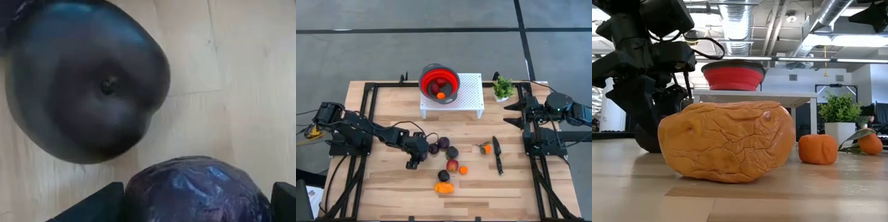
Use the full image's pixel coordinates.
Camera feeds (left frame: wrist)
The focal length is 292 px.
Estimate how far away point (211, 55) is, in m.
0.136
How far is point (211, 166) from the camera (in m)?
0.096
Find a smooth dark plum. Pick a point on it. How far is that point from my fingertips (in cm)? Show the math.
Where the fingertips would meet: at (203, 195), depth ~ 11.0 cm
Smooth dark plum: at (86, 77), depth ~ 8.7 cm
Ahead = object depth - fingertip depth = 8.7 - 11.0 = -2.3 cm
Right of the fingertips ~ -3.7 cm
Down from the fingertips ~ -3.9 cm
Total distance = sqrt(ahead**2 + right**2 + down**2) = sqrt((-2.3)**2 + (-3.7)**2 + (-3.9)**2) = 5.8 cm
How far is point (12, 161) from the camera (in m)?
0.127
